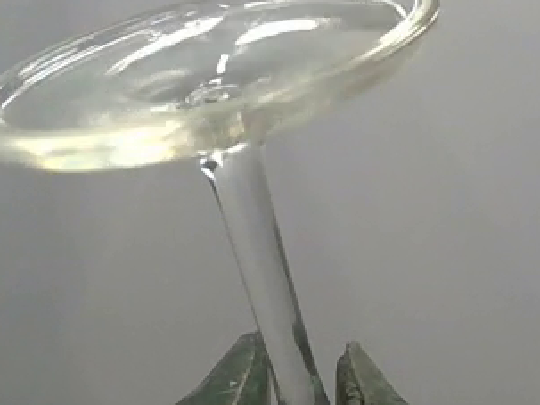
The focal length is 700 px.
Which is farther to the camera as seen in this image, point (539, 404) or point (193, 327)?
point (193, 327)

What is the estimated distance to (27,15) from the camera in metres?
0.704

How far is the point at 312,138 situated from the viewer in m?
0.649

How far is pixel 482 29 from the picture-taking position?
61.4 centimetres

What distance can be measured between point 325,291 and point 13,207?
337 millimetres

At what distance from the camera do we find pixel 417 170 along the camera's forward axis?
2.092 ft

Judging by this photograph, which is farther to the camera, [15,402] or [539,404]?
[15,402]

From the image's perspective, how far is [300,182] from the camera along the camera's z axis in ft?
2.153

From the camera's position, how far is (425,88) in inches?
24.73

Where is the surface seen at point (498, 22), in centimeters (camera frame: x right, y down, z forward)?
(19.9, -15.6, 61.1)

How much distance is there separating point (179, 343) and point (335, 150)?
0.259 metres

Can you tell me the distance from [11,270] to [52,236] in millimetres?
62

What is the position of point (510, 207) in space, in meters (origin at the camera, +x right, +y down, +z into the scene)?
(0.220, 0.005, 0.629)

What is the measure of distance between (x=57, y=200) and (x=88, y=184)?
0.040 m

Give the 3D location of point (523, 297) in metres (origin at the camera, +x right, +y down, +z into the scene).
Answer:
(0.238, 0.088, 0.639)

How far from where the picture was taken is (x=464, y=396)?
2.170ft

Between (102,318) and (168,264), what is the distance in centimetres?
9.7

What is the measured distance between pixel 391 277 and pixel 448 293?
56mm

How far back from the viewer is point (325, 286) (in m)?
0.665

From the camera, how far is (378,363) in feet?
2.193
